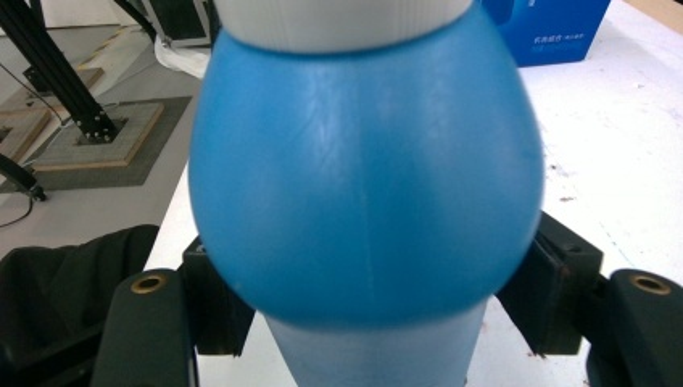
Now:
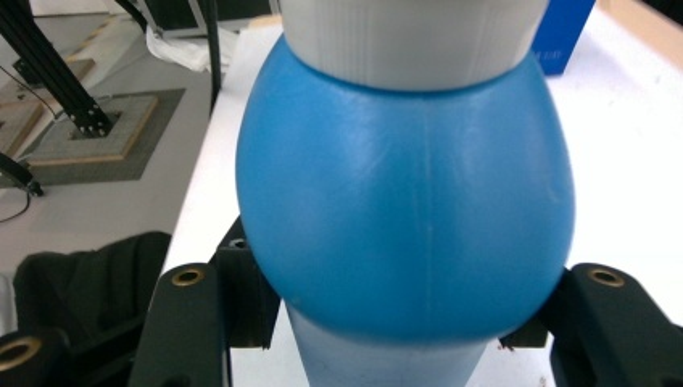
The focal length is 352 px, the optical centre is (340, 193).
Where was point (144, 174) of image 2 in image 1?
[147, 180]
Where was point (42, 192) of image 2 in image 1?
[45, 197]
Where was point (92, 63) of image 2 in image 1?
[101, 72]
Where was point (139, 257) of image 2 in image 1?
[130, 250]
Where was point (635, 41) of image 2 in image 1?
[661, 27]
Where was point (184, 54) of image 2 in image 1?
[191, 62]
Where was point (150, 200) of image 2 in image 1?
[152, 206]
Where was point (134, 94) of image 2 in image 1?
[141, 101]
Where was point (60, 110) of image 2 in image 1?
[67, 117]
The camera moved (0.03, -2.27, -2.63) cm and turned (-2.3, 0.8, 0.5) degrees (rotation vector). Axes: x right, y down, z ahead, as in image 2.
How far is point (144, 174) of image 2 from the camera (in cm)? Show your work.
Match in image 1: (147, 180)
Lens distortion: small
Corrected for the turn = (147, 180) rotated by (2.3, -0.8, -0.5) degrees = (140, 167)
Parallax in y = 167 - 174 = -7 px, too small to triangulate
Depth by eye: about 133.1 cm
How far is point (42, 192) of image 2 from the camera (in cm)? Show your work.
Match in image 1: (45, 197)
Lens distortion: small
Corrected for the turn = (45, 197) rotated by (2.3, -0.8, -0.5) degrees = (36, 185)
Parallax in y = 185 - 192 = -7 px, too small to triangulate
Depth by eye: about 131.1 cm
